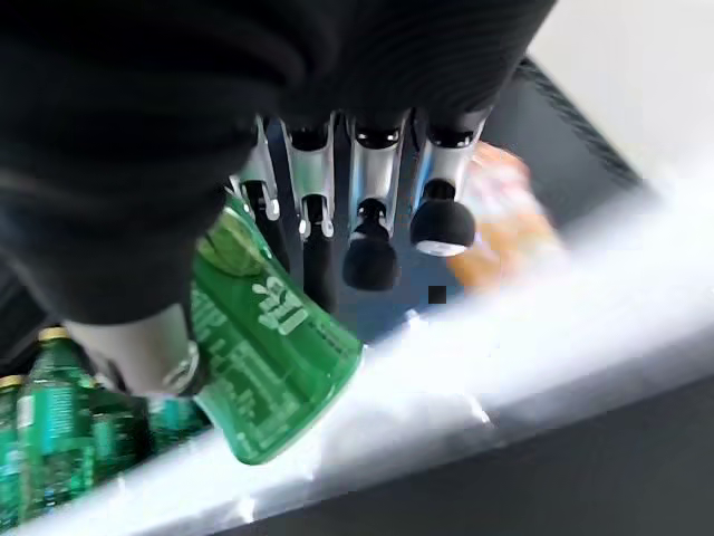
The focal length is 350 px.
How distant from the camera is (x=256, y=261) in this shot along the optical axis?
0.401ft

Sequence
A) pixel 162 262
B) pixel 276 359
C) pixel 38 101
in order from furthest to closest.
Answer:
pixel 276 359, pixel 162 262, pixel 38 101

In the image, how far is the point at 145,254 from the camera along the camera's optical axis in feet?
0.197

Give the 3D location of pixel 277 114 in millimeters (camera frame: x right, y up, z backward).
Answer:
(-11, 31, -63)

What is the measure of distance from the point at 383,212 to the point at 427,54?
86 millimetres

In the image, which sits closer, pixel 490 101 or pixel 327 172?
pixel 490 101

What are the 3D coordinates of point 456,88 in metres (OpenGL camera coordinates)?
(0.023, 0.039, -0.071)

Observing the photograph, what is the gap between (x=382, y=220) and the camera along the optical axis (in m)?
0.147

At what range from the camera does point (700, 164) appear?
383mm

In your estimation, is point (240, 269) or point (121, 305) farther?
point (240, 269)

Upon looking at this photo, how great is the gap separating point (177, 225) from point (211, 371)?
0.070 m

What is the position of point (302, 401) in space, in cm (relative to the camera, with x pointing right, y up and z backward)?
(-1.2, -3.7, -11.1)

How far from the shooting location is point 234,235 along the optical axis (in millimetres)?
122

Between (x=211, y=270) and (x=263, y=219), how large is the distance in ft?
0.169

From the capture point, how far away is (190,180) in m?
0.053

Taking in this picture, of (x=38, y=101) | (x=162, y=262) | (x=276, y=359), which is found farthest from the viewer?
(x=276, y=359)

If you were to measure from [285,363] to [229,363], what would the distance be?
0.060 ft

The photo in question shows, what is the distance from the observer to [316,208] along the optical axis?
153mm

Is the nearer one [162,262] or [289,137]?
[162,262]

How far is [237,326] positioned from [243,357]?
10mm

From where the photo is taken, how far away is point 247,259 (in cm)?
12.1

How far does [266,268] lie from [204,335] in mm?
30

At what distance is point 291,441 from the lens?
112mm
